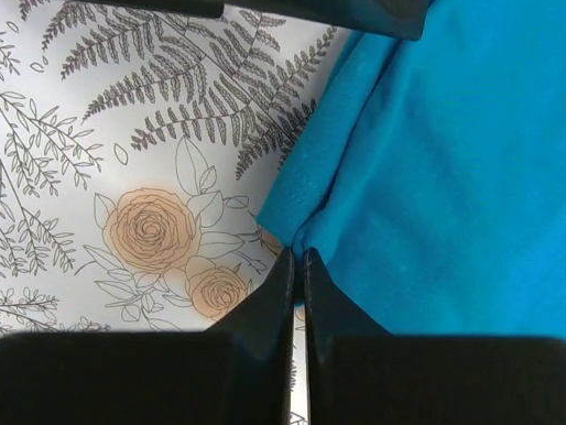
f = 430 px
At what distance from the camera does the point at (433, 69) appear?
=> Looks like 16.6 centimeters.
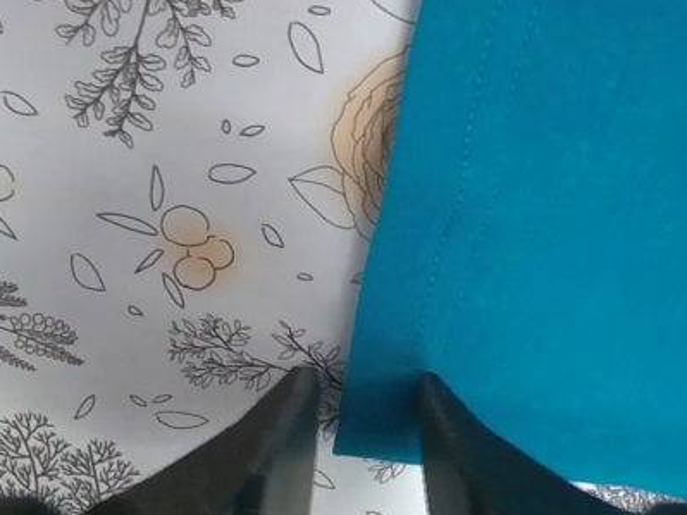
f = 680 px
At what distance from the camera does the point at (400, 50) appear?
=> Looks like 12.9 centimeters.
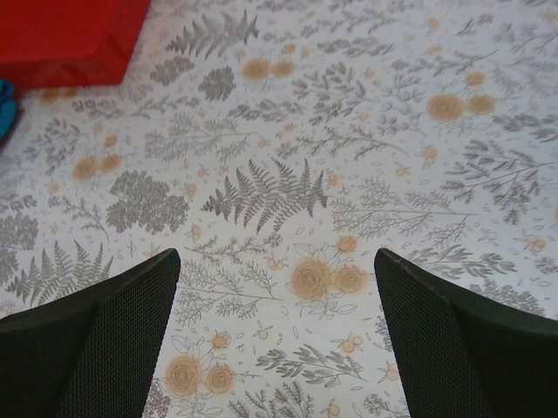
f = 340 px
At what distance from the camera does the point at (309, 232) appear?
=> Looks like 39.3 centimeters.
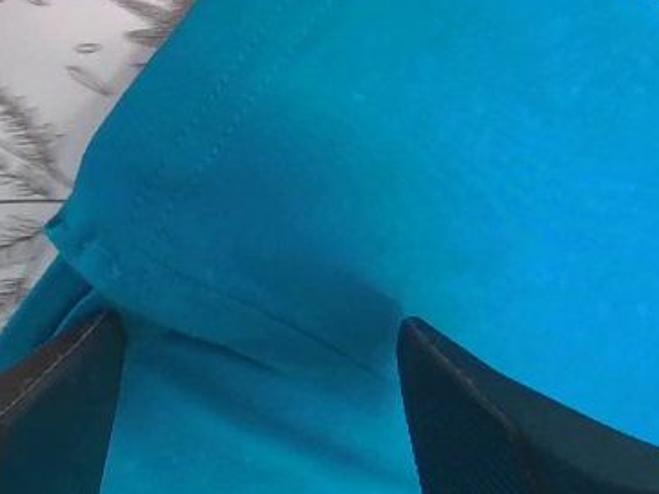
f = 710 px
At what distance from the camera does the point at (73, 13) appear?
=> Looks like 13.0 centimeters.
